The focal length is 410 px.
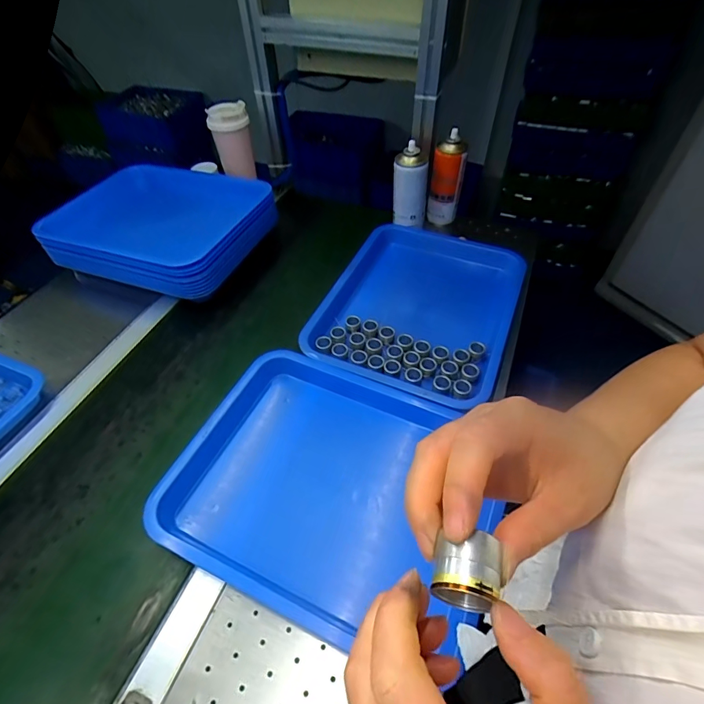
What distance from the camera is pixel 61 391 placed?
0.629m

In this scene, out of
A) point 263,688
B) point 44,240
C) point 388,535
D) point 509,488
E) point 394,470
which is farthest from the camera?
point 44,240

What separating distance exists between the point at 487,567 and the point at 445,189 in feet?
2.699

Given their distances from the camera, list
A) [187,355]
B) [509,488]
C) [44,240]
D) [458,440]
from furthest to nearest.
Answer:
1. [44,240]
2. [187,355]
3. [509,488]
4. [458,440]

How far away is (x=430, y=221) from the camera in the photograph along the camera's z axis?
910mm

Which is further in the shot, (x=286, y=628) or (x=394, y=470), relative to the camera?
(x=394, y=470)

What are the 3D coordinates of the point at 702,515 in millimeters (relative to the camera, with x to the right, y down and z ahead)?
(141, 66, 166)

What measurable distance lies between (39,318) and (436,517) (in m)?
0.868

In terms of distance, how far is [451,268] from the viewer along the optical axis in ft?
2.733

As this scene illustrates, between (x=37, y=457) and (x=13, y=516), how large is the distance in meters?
0.080

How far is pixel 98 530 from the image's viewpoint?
50.3 cm

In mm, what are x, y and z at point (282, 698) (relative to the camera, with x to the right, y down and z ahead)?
(-66, 332, 396)

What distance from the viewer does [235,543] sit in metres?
0.480

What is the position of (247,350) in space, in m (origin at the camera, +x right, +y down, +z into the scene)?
(-0.172, -0.002, 0.679)

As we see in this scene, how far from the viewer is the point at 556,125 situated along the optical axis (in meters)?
1.586

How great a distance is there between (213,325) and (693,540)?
0.691 meters

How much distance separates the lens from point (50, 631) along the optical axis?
0.435 m

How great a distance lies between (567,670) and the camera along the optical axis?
126 millimetres

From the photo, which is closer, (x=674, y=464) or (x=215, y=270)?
(x=674, y=464)

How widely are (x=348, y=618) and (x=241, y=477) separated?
20.9 centimetres

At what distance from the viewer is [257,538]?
1.595 ft

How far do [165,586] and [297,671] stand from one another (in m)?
0.173

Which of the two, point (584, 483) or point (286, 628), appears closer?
point (584, 483)
